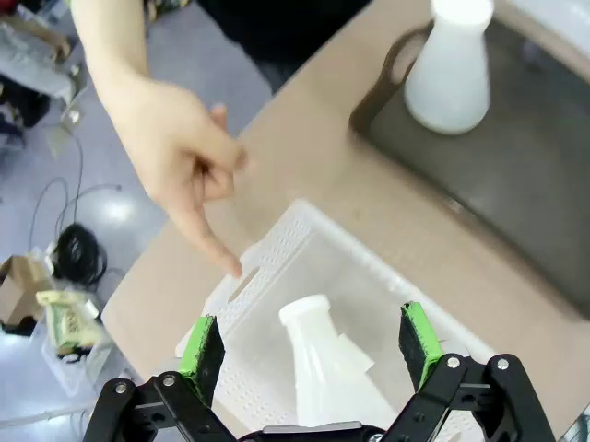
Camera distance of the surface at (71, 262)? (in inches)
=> Approx. 60.5 in.
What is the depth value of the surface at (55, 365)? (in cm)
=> Approx. 134.9 cm.
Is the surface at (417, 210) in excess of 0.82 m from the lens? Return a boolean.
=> False
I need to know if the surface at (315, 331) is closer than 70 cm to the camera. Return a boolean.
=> True
